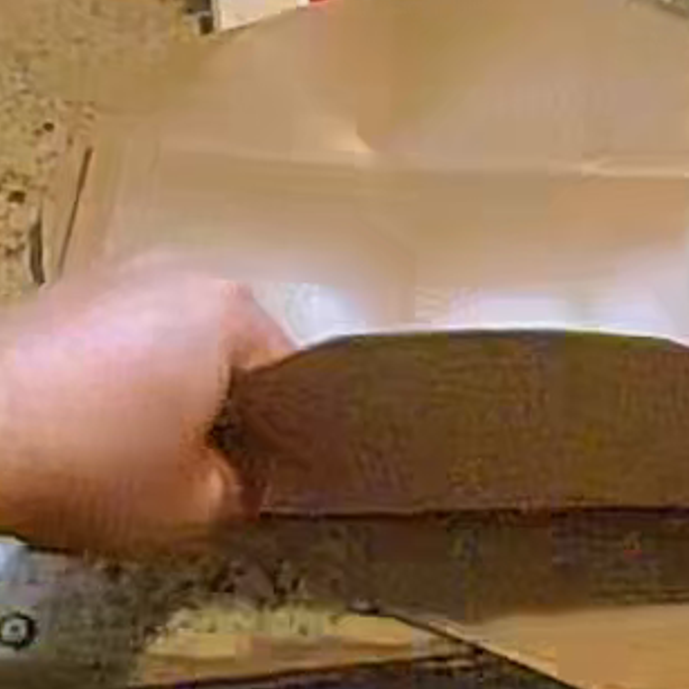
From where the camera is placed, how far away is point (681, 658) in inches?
15.42

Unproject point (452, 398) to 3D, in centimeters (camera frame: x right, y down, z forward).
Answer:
(3.4, 1.6, 41.4)

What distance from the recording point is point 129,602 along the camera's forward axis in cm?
40.2

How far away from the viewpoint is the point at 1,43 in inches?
22.58

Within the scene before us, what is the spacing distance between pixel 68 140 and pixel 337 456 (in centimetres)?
20.7

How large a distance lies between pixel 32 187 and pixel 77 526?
24.0cm

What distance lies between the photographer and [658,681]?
1.274 feet

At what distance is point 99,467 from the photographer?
0.308 meters

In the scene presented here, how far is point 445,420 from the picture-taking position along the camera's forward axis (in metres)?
0.415

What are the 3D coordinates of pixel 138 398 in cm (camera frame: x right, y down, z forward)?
(-5.1, 1.3, 31.4)

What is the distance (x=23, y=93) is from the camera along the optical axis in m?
0.551

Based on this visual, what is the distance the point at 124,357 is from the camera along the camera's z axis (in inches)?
12.42

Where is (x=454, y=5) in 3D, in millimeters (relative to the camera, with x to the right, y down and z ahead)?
(46, -142, 522)

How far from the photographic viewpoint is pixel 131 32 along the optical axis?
22.70 inches
